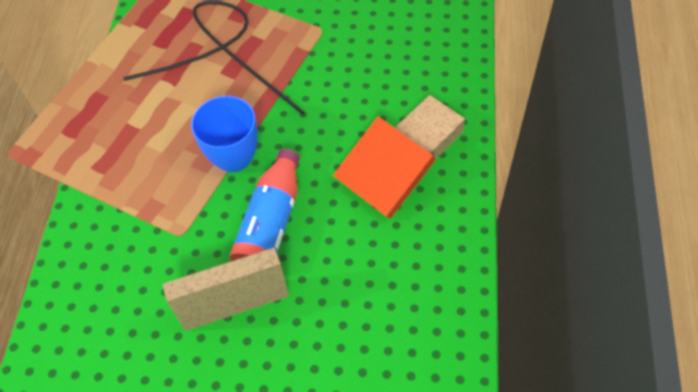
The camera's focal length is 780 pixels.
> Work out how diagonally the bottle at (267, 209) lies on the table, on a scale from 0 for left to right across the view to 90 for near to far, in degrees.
75
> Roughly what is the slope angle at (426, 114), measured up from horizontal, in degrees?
0
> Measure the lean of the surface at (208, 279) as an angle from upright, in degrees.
89
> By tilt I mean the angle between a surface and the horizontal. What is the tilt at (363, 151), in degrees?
24
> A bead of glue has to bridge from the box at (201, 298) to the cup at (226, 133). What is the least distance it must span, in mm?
160
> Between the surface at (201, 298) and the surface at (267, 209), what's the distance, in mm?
144
